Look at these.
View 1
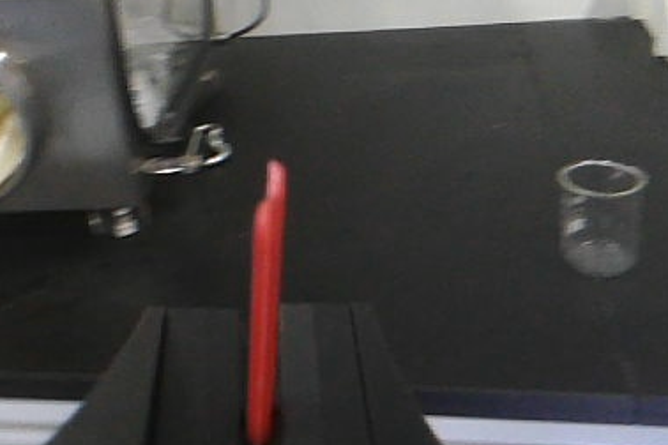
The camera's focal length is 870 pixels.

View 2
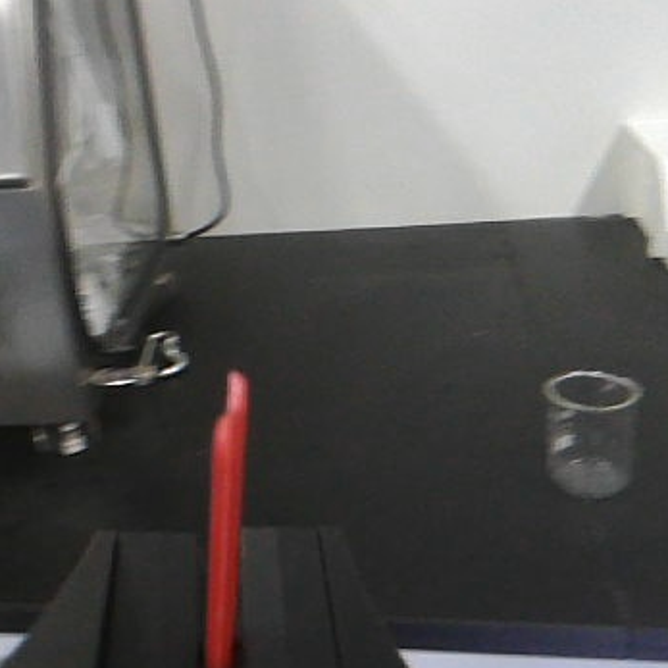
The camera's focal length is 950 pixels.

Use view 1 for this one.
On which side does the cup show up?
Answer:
Right.
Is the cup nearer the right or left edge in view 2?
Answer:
Right.
